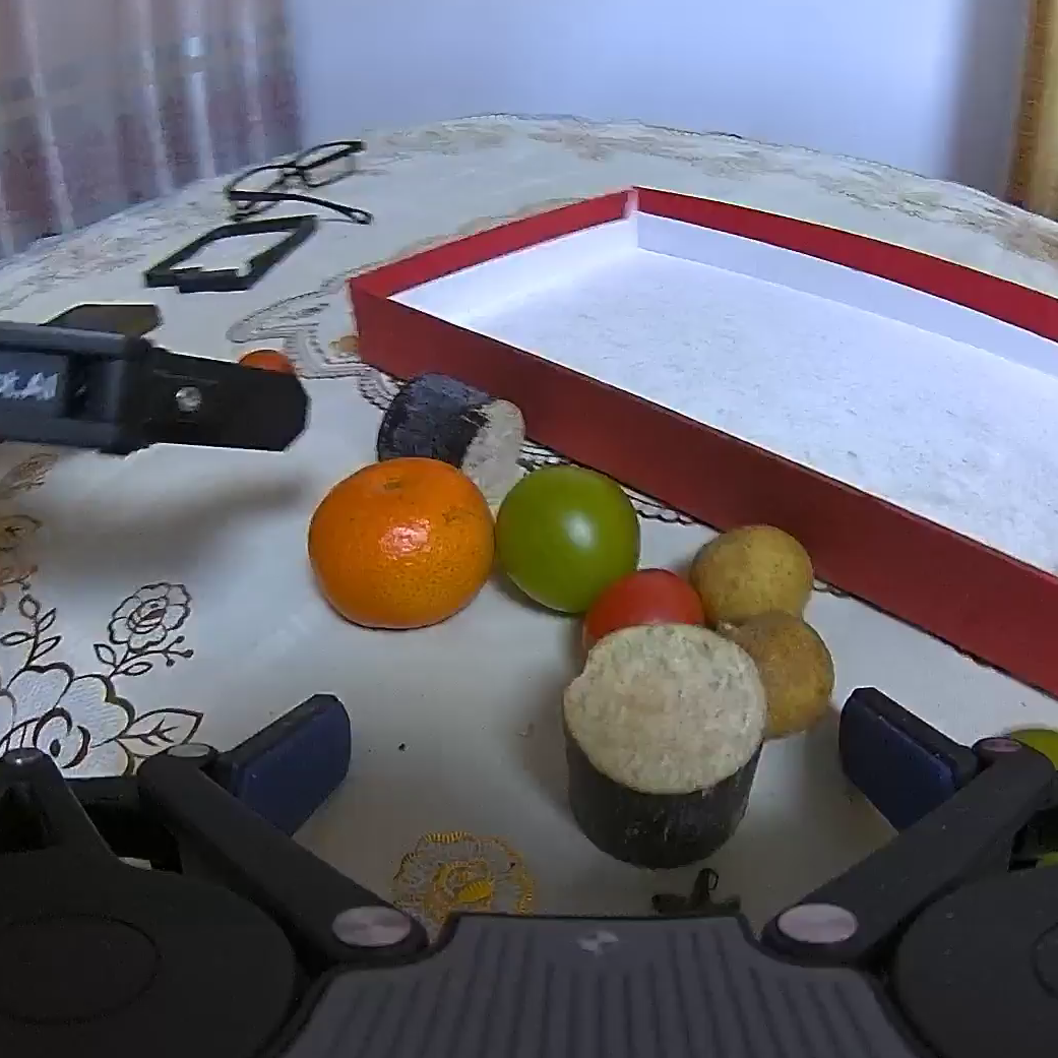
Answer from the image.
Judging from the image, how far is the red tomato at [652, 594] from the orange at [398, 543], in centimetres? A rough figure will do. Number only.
6

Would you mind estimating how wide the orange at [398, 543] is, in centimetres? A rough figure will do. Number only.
4

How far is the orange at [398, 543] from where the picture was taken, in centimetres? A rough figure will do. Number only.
16

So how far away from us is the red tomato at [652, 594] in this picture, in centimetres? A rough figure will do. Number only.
16

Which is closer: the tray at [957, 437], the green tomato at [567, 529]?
green tomato

